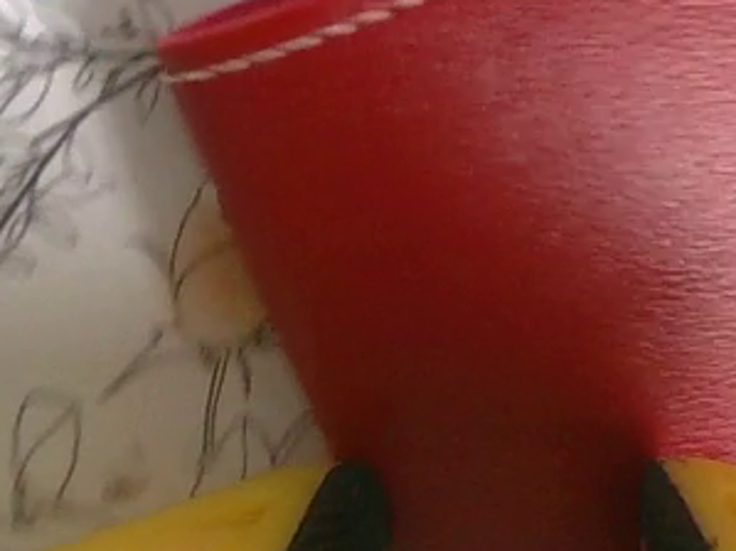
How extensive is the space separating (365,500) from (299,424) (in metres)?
0.015

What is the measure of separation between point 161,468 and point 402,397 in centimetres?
2.5

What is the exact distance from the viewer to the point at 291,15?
0.076m

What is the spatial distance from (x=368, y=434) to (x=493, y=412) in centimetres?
1.2

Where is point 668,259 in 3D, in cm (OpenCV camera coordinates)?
(2.8, -0.1, 8.6)

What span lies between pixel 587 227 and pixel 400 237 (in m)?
0.017

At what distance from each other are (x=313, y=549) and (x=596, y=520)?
3.2cm

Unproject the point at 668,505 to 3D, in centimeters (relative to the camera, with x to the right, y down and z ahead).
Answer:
(2.6, 1.9, 8.2)

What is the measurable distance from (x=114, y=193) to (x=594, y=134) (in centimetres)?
4.4

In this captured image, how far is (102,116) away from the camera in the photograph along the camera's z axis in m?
0.088

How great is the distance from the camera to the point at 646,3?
77 millimetres

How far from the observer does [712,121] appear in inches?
3.20

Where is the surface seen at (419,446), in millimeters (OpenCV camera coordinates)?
(5, 16, 92)

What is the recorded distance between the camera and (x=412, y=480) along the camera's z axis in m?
0.094

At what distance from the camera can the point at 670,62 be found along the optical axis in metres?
0.079

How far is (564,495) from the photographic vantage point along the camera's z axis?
9.5cm

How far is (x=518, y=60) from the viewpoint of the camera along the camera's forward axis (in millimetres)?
78

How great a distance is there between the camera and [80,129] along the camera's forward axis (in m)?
0.088
